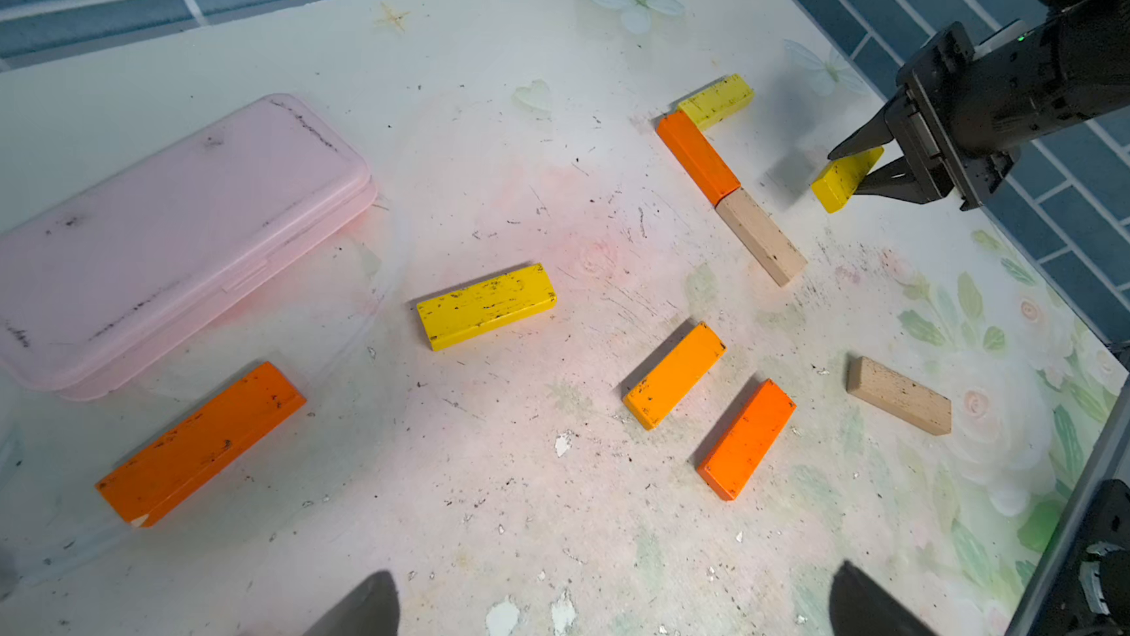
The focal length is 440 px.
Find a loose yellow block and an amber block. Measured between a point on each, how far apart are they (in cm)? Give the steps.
Loose yellow block: at (486, 307), depth ≈ 29.7 cm
Amber block: at (672, 375), depth ≈ 31.4 cm
Offset in the image plane ≈ 13.6 cm
Depth offset = 31.4 − 29.7 = 1.7 cm
Straight-line distance = √(offset in the image plane² + depth offset²) = √(13.6² + 1.7²) = 13.7 cm
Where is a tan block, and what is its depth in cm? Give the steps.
Pixel: (760, 236)
Opposite edges: (726, 195), (795, 276)
Size in the image = √((795 − 726)² + (276 − 195)²) = 106 px
Physical size ≈ 8.7 cm
Depth = focal length × physical size / size in the image = 440 × 8.7 / 106 = 36.1 cm
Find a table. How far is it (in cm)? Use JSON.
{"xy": [476, 110], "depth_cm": 36.3}
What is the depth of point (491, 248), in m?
0.325
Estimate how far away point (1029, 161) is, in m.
0.489
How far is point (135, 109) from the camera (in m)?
0.296
